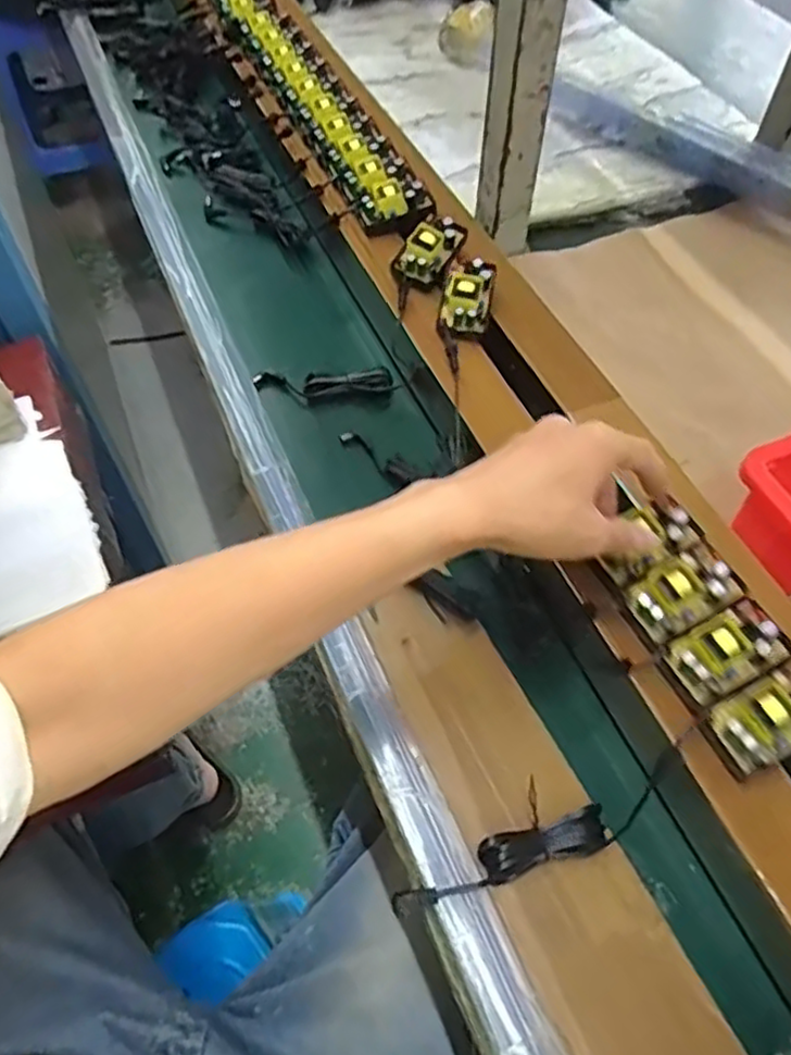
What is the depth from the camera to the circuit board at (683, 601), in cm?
45.0
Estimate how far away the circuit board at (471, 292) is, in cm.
60.1
